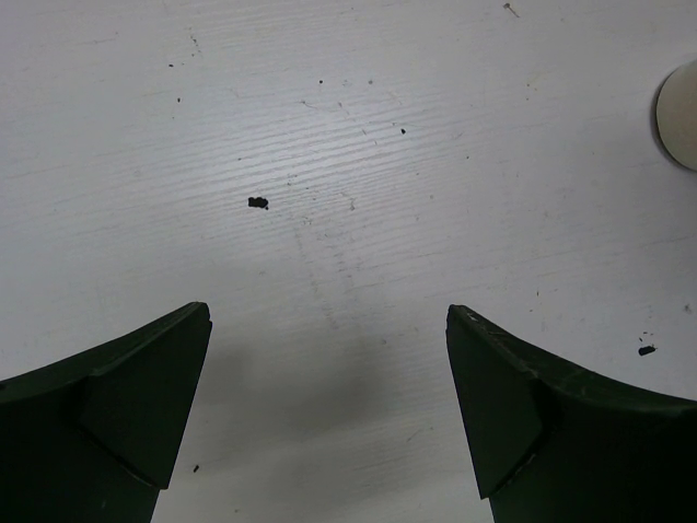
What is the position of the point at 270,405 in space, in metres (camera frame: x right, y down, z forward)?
(-0.041, 0.076, 0.224)

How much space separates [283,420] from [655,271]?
0.228 meters

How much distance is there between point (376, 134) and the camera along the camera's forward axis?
0.754 ft

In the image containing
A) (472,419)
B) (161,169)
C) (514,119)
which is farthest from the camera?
(514,119)

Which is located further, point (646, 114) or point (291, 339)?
point (646, 114)

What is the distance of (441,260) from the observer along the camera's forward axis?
234 mm

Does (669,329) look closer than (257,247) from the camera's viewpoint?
No

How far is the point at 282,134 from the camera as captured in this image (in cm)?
22.4

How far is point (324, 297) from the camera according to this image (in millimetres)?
227

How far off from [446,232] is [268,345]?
0.370 feet

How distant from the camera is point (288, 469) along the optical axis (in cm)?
22.5

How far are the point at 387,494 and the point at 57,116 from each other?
26.1cm

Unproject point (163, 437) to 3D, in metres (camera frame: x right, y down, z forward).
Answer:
(-0.050, 0.047, 0.113)

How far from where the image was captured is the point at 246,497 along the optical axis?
22.3cm

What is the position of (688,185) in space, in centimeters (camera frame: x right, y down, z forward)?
(19.9, -4.4, 25.2)

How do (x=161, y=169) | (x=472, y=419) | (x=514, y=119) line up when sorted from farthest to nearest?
(x=514, y=119)
(x=161, y=169)
(x=472, y=419)

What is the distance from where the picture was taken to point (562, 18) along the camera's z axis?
0.794 feet

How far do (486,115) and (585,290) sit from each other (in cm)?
11.4

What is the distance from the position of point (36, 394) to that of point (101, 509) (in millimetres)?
32

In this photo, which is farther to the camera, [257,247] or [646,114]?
[646,114]

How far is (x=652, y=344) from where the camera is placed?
250 millimetres

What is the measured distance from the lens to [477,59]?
23.6cm

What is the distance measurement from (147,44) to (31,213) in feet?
0.339
